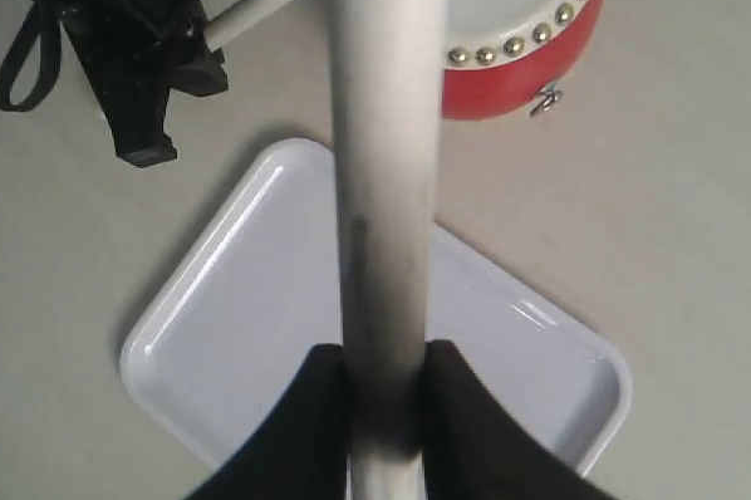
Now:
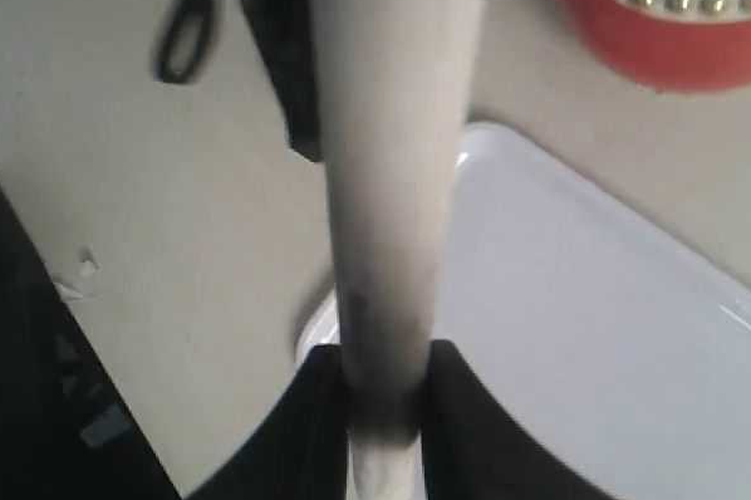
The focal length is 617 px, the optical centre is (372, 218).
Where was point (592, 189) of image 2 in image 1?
hidden
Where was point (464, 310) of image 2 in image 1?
[281, 309]
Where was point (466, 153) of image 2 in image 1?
[281, 167]
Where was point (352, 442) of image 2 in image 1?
moved
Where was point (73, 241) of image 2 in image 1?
out of view
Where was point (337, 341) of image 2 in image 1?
[160, 348]
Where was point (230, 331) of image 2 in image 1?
[46, 346]
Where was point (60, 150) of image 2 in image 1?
out of view
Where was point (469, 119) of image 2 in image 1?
[280, 136]
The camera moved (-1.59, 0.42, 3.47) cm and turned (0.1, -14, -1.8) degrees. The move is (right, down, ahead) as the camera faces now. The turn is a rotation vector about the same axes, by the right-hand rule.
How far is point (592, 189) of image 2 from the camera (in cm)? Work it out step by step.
Match in image 1: hidden, so can't triangulate
Estimated depth ≈ 33.2 cm
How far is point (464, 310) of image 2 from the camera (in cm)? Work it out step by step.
Match in image 1: (281, 309)
Lens distortion: small
Corrected for the turn = (281, 309) rotated by (-0.1, 14, 1.8) degrees = (430, 309)
Disparity in x = 430 - 464 = -34 px
Pixels from centre = 430 - 372 = 58 px
Depth = (focal length * move right - pixels from centre * move ahead) / disparity = (617 * (-1.59) - 58 * 3.47) / (-34) = (-981.03 - 201.26) / (-34) = -1182.29 / (-34) = 34.8 cm
